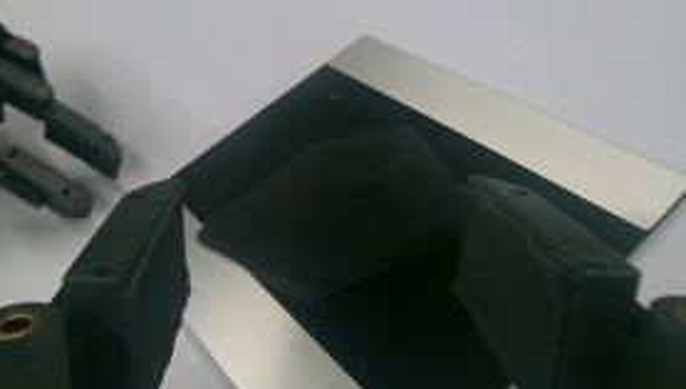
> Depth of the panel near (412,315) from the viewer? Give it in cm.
18.2 centimeters.
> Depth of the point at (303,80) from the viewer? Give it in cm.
26.7 centimeters.
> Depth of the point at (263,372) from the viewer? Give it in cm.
17.6 centimeters.
